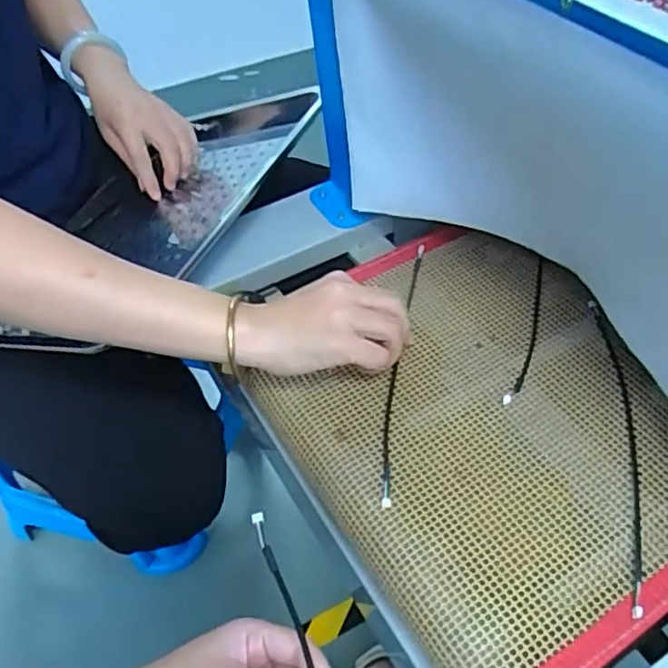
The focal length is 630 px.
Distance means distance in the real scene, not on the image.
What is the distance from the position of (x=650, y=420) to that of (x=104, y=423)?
0.52 metres

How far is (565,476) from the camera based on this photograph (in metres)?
0.44

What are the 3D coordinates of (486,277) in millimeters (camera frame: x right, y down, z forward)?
(146, -51, 589)

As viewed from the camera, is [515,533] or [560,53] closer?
[560,53]

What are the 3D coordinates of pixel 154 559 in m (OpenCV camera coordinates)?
(-0.289, 0.373, 1.036)

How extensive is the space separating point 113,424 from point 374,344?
326 millimetres

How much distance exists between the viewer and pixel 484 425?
47.9 centimetres

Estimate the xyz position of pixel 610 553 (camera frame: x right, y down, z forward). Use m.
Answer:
(0.186, 0.148, 0.396)

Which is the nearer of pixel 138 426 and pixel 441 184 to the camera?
pixel 441 184

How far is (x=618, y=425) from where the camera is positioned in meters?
0.47

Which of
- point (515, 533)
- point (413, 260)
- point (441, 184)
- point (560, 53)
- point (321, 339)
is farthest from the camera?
point (413, 260)

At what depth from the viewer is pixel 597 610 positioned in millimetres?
371

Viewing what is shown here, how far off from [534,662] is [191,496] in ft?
1.34

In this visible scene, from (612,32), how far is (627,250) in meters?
0.16

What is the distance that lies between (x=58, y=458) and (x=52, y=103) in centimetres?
38.1

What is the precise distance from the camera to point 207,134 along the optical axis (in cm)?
84.8

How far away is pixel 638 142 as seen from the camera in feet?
1.09

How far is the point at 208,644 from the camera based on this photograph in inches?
13.51

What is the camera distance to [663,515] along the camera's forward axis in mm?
411

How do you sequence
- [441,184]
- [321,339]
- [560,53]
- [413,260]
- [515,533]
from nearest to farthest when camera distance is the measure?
[560,53], [515,533], [321,339], [441,184], [413,260]

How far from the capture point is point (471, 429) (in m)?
0.48

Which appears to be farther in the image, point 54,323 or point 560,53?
point 54,323

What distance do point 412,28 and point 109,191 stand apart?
42.8 centimetres
